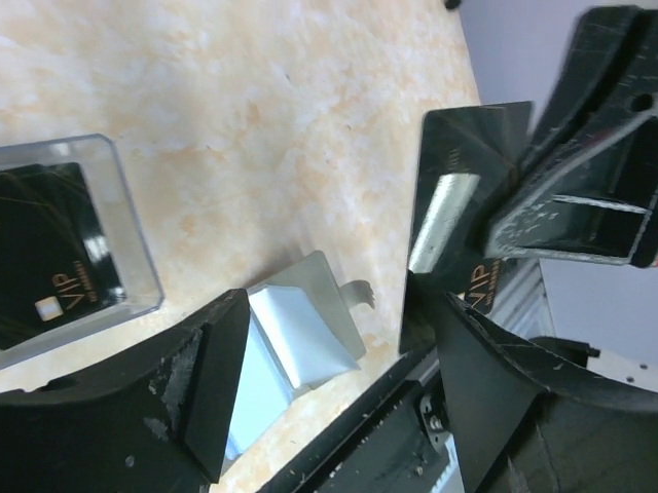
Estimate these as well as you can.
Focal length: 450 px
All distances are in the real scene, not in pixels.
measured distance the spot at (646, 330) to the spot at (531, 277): 18.7 centimetres
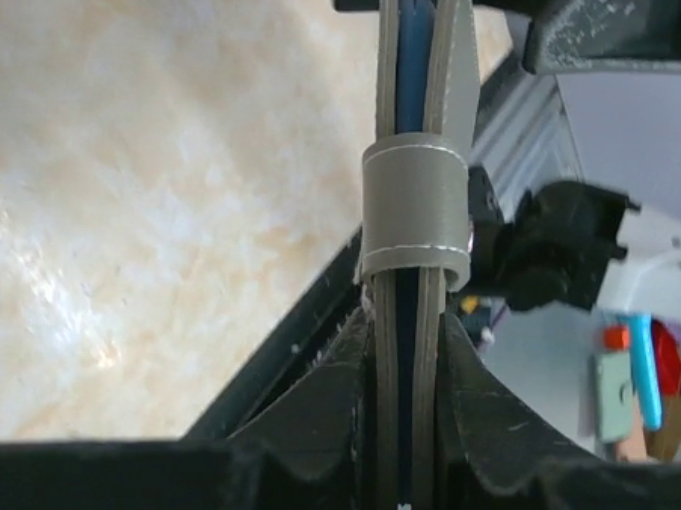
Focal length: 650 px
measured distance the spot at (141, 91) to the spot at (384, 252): 26.9 centimetres
